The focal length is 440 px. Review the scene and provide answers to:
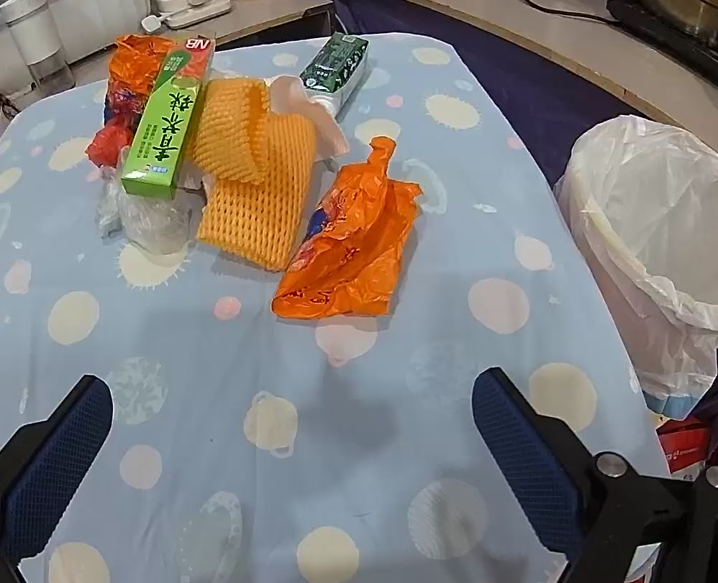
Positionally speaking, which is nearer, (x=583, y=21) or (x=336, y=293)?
(x=336, y=293)

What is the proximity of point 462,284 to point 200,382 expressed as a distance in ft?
0.647

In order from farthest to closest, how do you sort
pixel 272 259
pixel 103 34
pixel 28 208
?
pixel 103 34 → pixel 28 208 → pixel 272 259

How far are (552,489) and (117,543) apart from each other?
0.825 ft

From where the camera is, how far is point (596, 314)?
0.311 m

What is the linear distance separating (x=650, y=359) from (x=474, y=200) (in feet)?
0.708

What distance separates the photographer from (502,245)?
1.133ft

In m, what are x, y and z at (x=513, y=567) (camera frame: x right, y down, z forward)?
(0.095, 0.160, 0.210)

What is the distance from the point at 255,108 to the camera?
24.7 cm

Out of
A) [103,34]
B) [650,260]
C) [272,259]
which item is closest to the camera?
[272,259]

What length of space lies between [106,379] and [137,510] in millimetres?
98

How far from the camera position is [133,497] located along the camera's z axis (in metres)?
0.228

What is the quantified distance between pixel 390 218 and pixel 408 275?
4.4 centimetres

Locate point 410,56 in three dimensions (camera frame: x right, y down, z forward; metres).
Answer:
(0.077, -0.303, 0.521)

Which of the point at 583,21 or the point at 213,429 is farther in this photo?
the point at 583,21

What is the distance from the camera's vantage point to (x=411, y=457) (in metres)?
0.251

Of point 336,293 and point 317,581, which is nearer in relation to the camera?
point 317,581

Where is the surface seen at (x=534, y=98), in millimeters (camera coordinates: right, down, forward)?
(299, -303, 639)

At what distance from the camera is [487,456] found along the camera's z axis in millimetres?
250

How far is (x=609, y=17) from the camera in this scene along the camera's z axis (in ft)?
1.887

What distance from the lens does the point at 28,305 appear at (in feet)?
0.997

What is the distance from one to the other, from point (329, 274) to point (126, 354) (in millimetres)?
157

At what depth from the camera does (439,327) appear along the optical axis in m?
0.302
